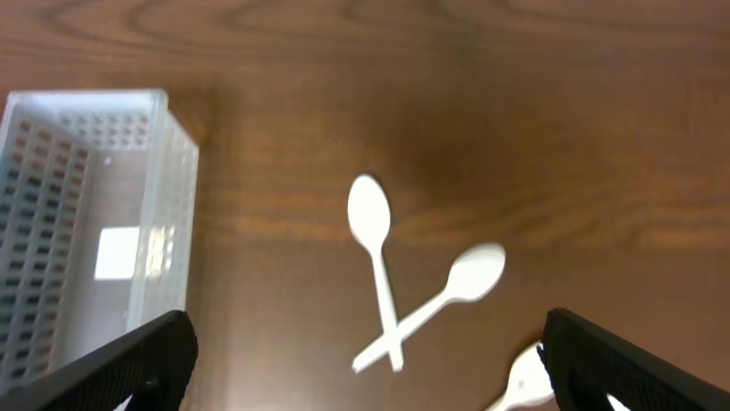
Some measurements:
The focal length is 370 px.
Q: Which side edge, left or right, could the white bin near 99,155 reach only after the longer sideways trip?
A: Right
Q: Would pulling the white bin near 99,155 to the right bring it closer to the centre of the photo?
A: Yes
